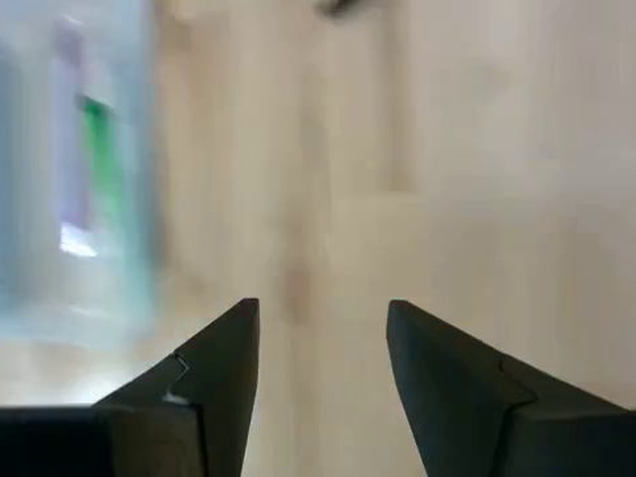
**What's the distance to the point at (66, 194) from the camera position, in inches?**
11in

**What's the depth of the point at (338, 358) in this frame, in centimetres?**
22cm

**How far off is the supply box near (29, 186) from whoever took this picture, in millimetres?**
287mm

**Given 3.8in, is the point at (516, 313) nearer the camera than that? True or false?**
false

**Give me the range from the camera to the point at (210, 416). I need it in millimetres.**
60mm

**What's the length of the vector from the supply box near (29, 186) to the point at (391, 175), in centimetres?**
25cm

